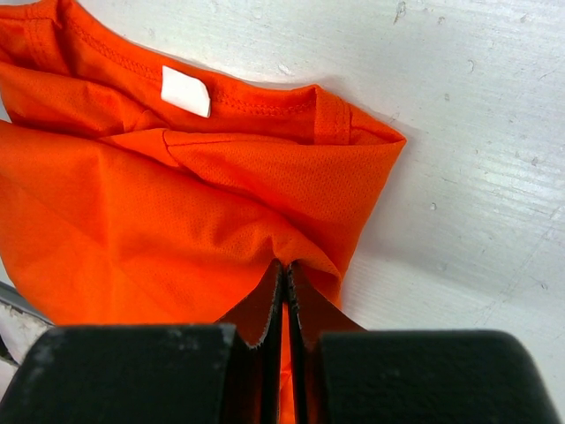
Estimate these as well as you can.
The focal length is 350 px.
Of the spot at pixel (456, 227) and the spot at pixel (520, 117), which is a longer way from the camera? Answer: the spot at pixel (456, 227)
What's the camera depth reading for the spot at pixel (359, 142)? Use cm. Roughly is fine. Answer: 14 cm
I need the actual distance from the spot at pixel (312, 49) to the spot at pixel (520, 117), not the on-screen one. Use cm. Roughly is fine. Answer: 8 cm
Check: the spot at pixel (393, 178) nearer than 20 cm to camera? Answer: yes
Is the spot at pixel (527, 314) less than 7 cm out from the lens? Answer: no
